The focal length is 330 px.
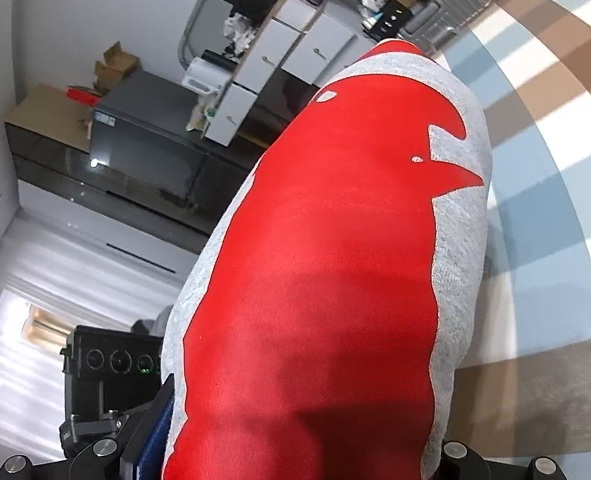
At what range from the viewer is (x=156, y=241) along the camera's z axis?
2.531 m

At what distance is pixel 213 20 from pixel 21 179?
6.617 feet

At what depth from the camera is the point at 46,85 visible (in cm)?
175.8

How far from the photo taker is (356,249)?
80 millimetres

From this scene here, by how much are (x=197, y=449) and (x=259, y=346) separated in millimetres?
28

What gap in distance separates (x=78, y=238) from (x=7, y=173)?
96.3 centimetres

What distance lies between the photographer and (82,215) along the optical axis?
7.742 ft

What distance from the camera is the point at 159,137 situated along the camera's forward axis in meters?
1.595

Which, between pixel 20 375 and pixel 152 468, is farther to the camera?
pixel 20 375

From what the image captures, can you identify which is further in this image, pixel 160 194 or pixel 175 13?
pixel 160 194

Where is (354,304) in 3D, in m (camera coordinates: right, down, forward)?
(0.013, 0.014, 0.074)

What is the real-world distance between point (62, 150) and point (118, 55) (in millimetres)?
746

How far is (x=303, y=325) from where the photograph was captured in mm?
71

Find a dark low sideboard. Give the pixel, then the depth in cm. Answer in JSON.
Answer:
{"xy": [142, 162], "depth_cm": 175.4}

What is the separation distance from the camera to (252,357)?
0.225 ft

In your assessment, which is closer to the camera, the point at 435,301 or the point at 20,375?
the point at 435,301

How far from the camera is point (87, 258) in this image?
2.647m

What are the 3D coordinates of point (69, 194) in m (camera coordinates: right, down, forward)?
(-1.743, -0.421, 2.165)
